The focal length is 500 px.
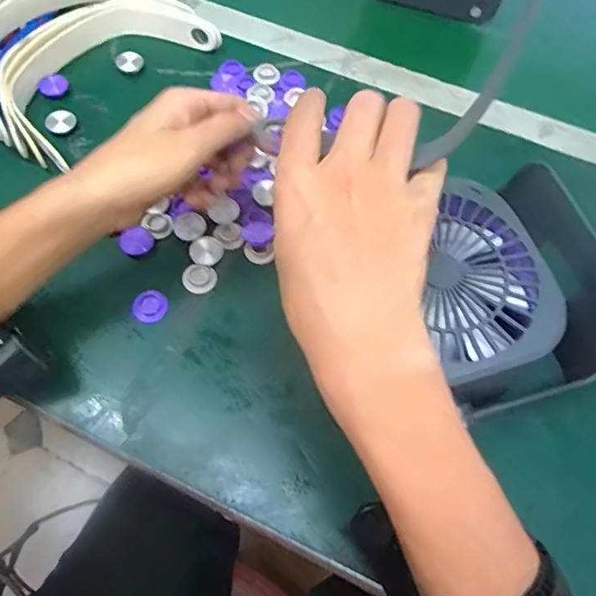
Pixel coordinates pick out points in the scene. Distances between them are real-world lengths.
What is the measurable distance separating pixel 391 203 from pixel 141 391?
224mm

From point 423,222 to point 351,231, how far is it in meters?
0.037

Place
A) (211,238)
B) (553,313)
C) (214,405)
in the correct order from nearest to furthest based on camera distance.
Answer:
(553,313), (214,405), (211,238)

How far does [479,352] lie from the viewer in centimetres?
27.6

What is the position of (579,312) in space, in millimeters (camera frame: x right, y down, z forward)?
(196, 9, 367)

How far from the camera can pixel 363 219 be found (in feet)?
0.743

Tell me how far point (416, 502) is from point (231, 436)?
0.156m

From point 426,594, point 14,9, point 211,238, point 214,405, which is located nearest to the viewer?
point 426,594

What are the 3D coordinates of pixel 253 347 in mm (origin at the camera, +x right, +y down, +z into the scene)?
(-33, 35, 369)

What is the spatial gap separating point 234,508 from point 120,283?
0.591 feet

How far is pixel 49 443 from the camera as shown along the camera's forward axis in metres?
1.014

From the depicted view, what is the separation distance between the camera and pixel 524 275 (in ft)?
0.969

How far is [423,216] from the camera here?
238 millimetres

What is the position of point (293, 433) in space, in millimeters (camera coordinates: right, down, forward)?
(-4, 90, 347)

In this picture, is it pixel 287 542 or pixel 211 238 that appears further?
pixel 211 238

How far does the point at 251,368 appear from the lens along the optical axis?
1.194ft

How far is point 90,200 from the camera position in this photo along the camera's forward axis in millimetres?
281

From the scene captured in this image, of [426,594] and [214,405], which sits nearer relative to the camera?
[426,594]

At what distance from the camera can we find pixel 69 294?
366 mm

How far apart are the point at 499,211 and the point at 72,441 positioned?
3.116 ft

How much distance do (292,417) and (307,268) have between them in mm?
153

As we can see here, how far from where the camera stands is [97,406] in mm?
345

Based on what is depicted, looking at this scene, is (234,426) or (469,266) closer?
(469,266)
